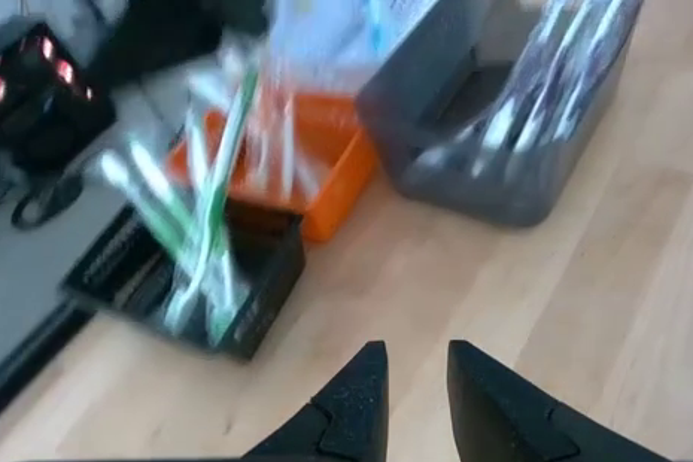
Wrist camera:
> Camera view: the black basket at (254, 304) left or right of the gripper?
left
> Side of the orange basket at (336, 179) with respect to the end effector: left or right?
left
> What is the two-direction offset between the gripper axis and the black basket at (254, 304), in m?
left by 0.082 meters, then down by 0.066 meters
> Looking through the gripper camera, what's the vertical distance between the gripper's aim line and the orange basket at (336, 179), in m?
up by 0.002 meters
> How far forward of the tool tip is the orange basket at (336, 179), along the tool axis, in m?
0.241 meters
